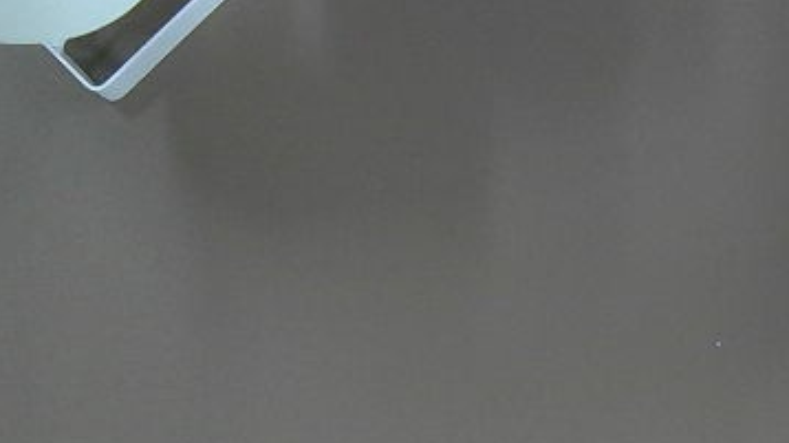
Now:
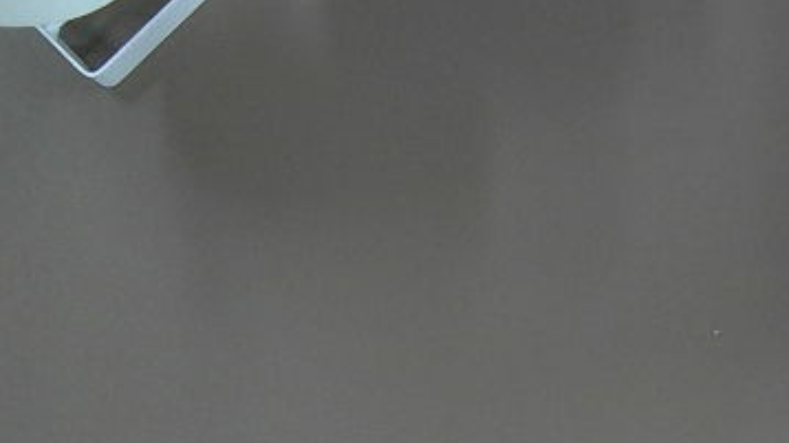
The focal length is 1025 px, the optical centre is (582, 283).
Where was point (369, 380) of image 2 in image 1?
[371, 393]
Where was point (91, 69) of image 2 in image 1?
[96, 83]
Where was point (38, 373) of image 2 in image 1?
[42, 387]
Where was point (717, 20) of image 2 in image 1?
[717, 35]
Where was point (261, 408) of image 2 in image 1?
[263, 422]
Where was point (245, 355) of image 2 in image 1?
[248, 369]
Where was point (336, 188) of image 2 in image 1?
[338, 202]
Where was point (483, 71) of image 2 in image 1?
[485, 86]
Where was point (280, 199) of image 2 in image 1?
[283, 213]
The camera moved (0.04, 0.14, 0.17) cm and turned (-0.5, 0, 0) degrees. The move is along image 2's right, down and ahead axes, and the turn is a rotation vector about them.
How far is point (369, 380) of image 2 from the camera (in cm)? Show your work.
Same point in image 1: (371, 393)
Lens distortion: small
Without the rotation = (371, 393) rotated by (0.5, 0, 0) degrees = (371, 384)
Disparity in y = 384 − 380 = 4 px, too small to triangulate
Depth ≈ 36.8 cm
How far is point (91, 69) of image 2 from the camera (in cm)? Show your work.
Same point in image 1: (96, 83)
Lens distortion: small
Without the rotation = (96, 83) rotated by (0.5, 0, 0) degrees = (95, 74)
Disparity in y = 74 − 69 = 5 px, too small to triangulate
Depth ≈ 37.4 cm
